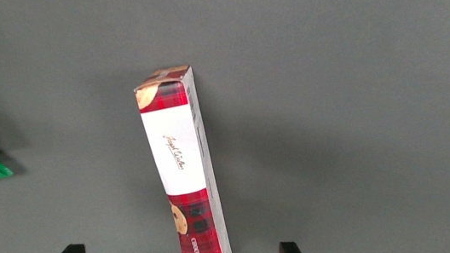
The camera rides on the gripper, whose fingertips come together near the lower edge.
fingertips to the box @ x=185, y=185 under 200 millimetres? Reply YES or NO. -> YES.
